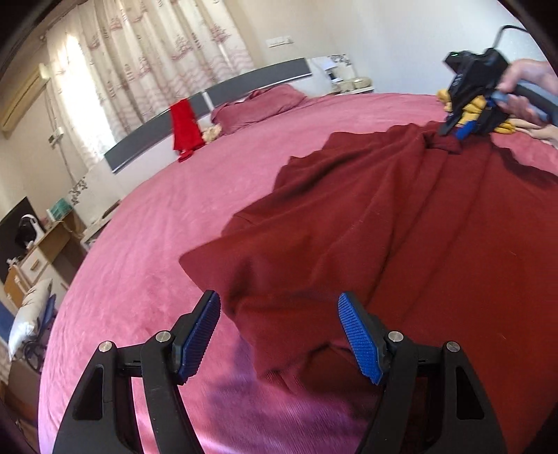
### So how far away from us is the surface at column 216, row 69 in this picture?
1.31 m.

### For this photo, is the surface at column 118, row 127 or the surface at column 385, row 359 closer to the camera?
The surface at column 385, row 359 is closer to the camera.

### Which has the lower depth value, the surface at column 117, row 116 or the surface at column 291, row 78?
It looks like the surface at column 117, row 116 is nearer.

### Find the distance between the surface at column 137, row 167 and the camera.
The camera is 1.38 m from the surface at column 137, row 167.

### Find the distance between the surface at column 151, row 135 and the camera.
Close to 1.32 m.

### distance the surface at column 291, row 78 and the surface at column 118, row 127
It's about 1.50 m.

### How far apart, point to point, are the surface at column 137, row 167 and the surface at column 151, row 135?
Roughly 0.27 m in a straight line.

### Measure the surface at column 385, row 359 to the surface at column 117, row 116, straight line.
1.95 m

